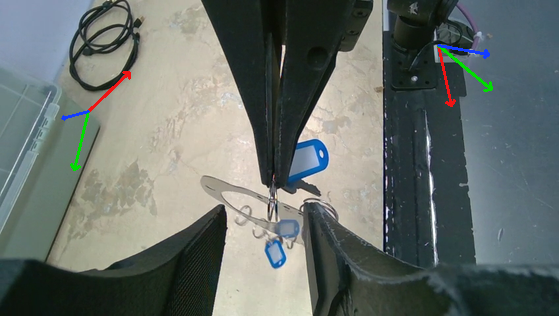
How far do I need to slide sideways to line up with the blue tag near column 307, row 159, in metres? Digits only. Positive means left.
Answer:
-0.021
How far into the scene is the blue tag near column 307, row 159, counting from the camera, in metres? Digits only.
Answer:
0.159
